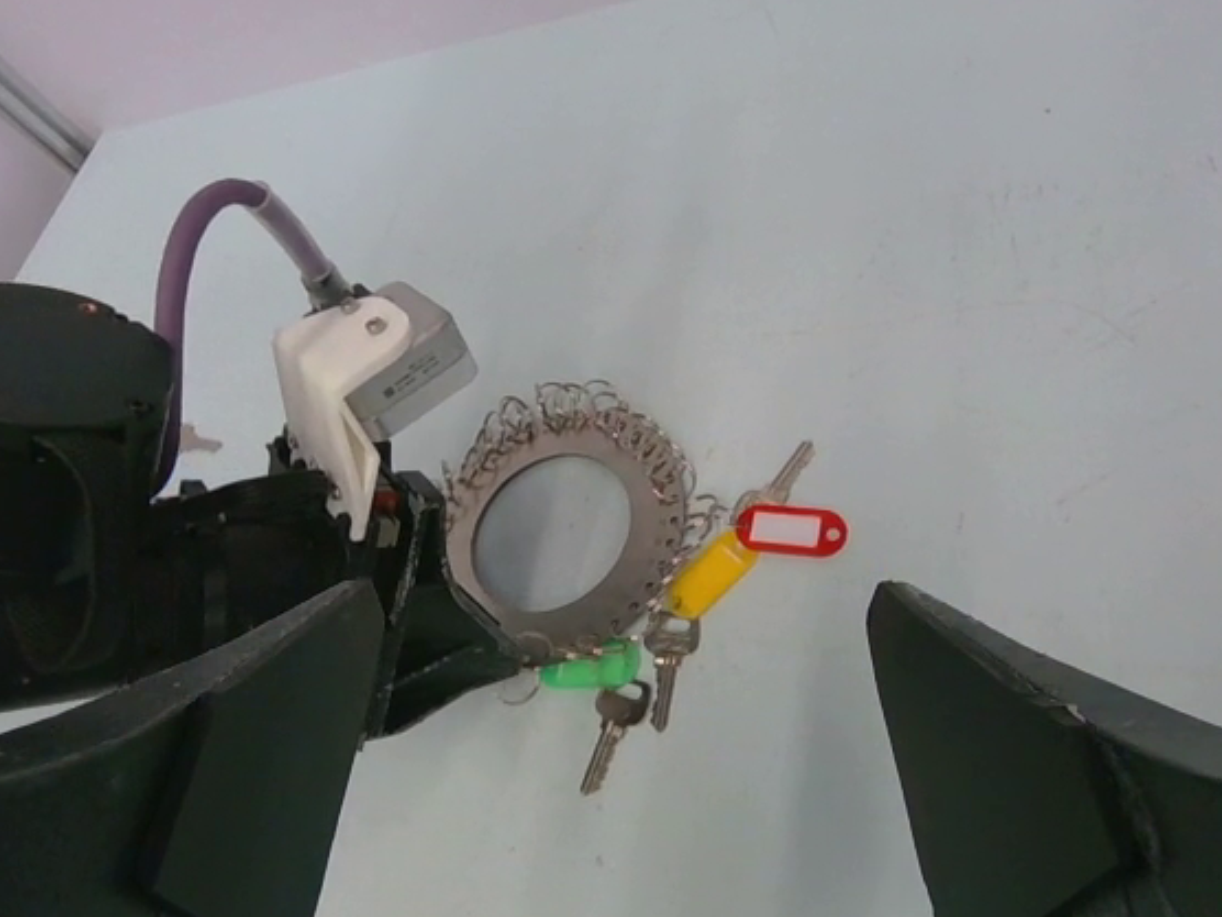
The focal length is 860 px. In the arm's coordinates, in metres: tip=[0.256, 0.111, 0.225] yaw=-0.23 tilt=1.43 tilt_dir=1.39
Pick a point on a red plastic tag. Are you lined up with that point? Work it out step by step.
Red plastic tag: at (768, 528)
Going straight down, the gripper lands at: (841, 818)
Offset right in the picture ≈ -0.015 m
Offset up in the picture ≈ 0.122 m
Picture right, in the arm's axes = (cos(yaw), sin(yaw)) = (cos(-0.23), sin(-0.23)) = (0.974, -0.228)
Picture up, in the arm's axes = (-sin(yaw), cos(yaw)) = (0.228, 0.974)
Move = offset right × picture right + offset up × picture up = -0.015 × (0.974, -0.228) + 0.122 × (0.228, 0.974) = (0.013, 0.122) m
New position = tip + move = (0.256, 0.111) + (0.013, 0.122) = (0.269, 0.233) m
Length of the move = √(0.013² + 0.122²) = 0.123 m
Lined up (within 0.02 m)? 0.123 ≥ 0.02, so no
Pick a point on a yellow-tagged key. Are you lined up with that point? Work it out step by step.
Yellow-tagged key: at (724, 561)
Going straight down, the gripper lands at: (841, 818)
Offset right in the picture ≈ -0.036 m
Offset up in the picture ≈ 0.110 m
Picture right, in the arm's axes = (cos(yaw), sin(yaw)) = (cos(-0.23), sin(-0.23)) = (0.974, -0.228)
Picture up, in the arm's axes = (-sin(yaw), cos(yaw)) = (0.228, 0.974)
Move = offset right × picture right + offset up × picture up = -0.036 × (0.974, -0.228) + 0.110 × (0.228, 0.974) = (-0.010, 0.115) m
New position = tip + move = (0.256, 0.111) + (-0.010, 0.115) = (0.246, 0.226) m
Length of the move = √((-0.010)² + 0.115²) = 0.115 m
Lined up (within 0.02 m)? 0.115 ≥ 0.02, so no
